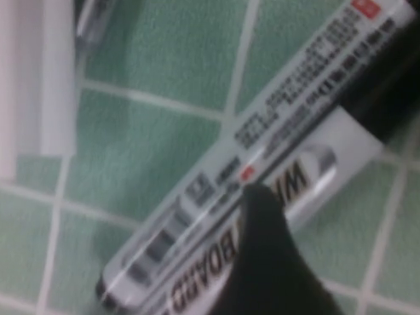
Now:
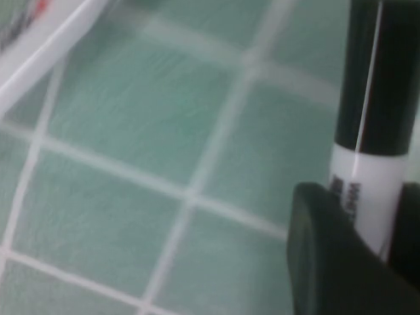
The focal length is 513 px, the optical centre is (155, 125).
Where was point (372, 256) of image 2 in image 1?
on the gripper
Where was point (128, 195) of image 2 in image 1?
hidden
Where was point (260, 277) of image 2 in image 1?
out of view
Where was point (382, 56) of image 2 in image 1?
out of view
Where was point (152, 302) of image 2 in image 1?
out of view
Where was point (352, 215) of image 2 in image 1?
on the gripper
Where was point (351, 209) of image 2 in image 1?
on the gripper
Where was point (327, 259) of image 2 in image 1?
on the gripper
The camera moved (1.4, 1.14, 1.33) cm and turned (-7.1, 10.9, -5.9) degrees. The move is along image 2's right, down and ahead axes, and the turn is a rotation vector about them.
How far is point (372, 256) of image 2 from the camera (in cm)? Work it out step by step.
In image 1: it moves with the camera, so can't triangulate
Estimated depth ≈ 8.1 cm
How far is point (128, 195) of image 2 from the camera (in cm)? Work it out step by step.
In image 1: hidden, so can't triangulate
Estimated depth ≈ 15.9 cm
